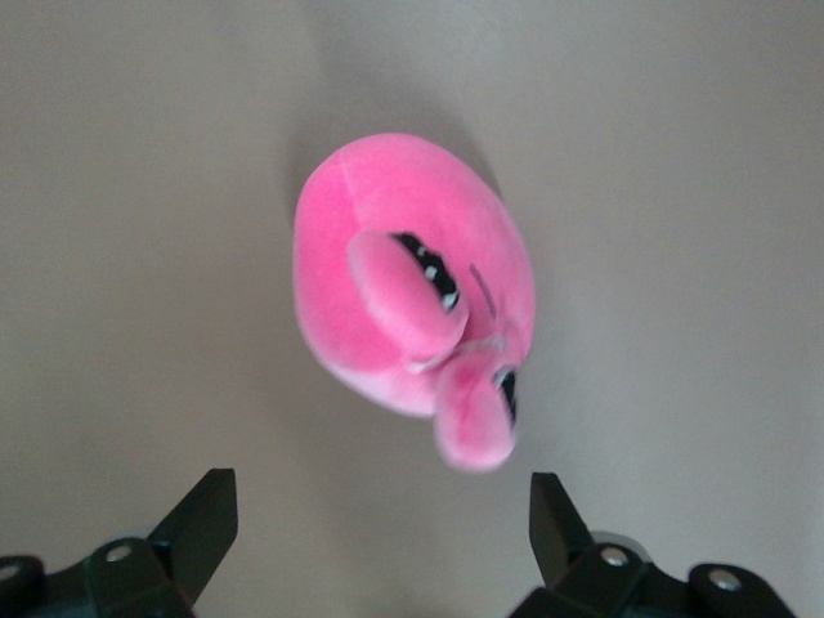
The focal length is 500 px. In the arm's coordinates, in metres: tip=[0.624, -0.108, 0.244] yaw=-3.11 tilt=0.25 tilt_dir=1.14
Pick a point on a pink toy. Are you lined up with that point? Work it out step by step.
Pink toy: at (416, 289)
Going straight down, the gripper lands at: (408, 407)
Gap right in the picture ≈ 0.007 m
Gap up in the picture ≈ 0.061 m
Picture right, in the arm's axes = (cos(yaw), sin(yaw)) = (cos(-3.11), sin(-3.11)) = (-1.000, -0.032)
Picture up, in the arm's axes = (-sin(yaw), cos(yaw)) = (0.032, -1.000)
Move = gap right * picture right + gap up * picture up = 0.007 * (-1.000, -0.032) + 0.061 * (0.032, -1.000) = (-0.005, -0.061) m
Target = tip + move = (0.624, -0.108) + (-0.005, -0.061) = (0.619, -0.169) m
Length of the move = sqrt((-0.005)^2 + (-0.061)^2) = 0.061 m
Lined up (within 0.02 m)? 0.061 >= 0.02, so no
